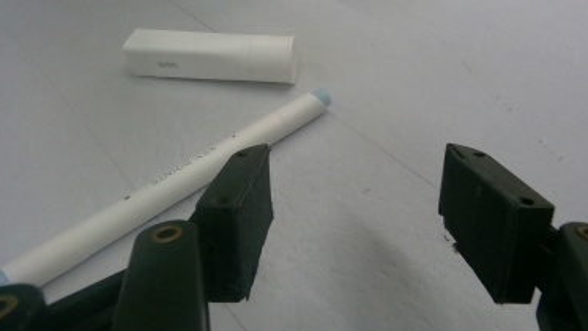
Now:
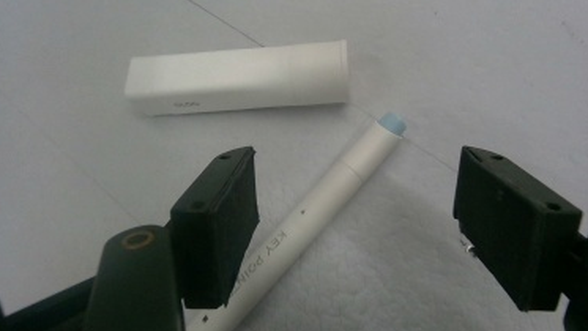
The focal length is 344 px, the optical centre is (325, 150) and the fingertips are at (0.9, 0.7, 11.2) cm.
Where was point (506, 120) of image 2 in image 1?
[413, 112]
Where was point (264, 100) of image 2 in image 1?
[226, 68]
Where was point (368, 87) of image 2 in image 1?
[310, 81]
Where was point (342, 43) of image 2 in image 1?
[291, 37]
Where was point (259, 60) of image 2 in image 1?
[228, 39]
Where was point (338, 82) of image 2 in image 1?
[282, 60]
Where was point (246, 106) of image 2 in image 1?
[213, 75]
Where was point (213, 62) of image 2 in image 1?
[195, 37]
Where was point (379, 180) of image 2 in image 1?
[303, 136]
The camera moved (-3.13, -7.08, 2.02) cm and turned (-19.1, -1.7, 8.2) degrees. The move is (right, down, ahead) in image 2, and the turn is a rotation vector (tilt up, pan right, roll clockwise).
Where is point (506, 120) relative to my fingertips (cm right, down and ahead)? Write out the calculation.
Match in image 1: (413, 112)
Lens distortion: small
Corrected for the turn = (413, 112) rotated by (19.1, 1.7, -8.2) degrees = (418, -29)
Parallax in y = -29 - 120 = -149 px
Pixels from centre = -29 - 150 = -179 px
Depth = (focal length * move down - pixels from centre * move ahead) / parallax = (344 * (-7.08) - (-179) * 2.02) / (-149) = (-2435.52 - (-361.58)) / (-149) = -2073.94 / (-149) = 13.9 cm
Right of the camera = (x - centre x) * depth / focal length = (506 - 325) * 13.9 / 344 = 7.3 cm
Down from the camera = (y - centre y) * depth / focal length = (120 - 150) * 13.9 / 344 = -1.2 cm
Offset = (right, down, depth) - fingertips = (7.3, -1.2, 13.9) - (0.9, 0.7, 11.2) = (6.4, -1.9, 2.7) cm
Between the fingers? no
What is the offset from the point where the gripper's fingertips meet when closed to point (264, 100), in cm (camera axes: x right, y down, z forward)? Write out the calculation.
Match in image 1: (226, 68)
Lens distortion: small
Corrected for the turn = (226, 68) rotated by (19.1, 1.7, -8.2) degrees = (203, -50)
Parallax in y = -50 - 100 = -150 px
Pixels from centre = -50 - 150 = -200 px
Depth = (focal length * move down - pixels from centre * move ahead) / parallax = (344 * (-7.08) - (-200) * 2.02) / (-150) = (-2435.52 - (-404)) / (-150) = -2031.52 / (-150) = 13.5 cm
Right of the camera = (x - centre x) * depth / focal length = (264 - 325) * 13.5 / 344 = -2.4 cm
Down from the camera = (y - centre y) * depth / focal length = (100 - 150) * 13.5 / 344 = -2.0 cm
Offset = (right, down, depth) - fingertips = (-2.4, -2.0, 13.5) - (0.9, 0.7, 11.2) = (-3.3, -2.7, 2.3) cm
Between the fingers? no
